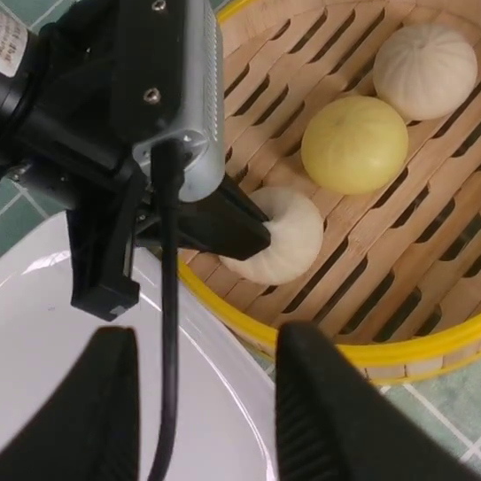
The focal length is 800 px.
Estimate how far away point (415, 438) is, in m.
0.083
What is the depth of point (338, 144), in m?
0.410
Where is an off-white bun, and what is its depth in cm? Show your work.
Position in the image: (282, 262)
Edges: (258, 283), (298, 192)
Size in pixels = √((298 - 258)² + (283 - 192)²) = 99 px
Real size ≈ 5.1 cm
Distance = focal length × real size / size in pixels = 800 × 5.1 / 99 = 41.2 cm
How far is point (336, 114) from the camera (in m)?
0.417
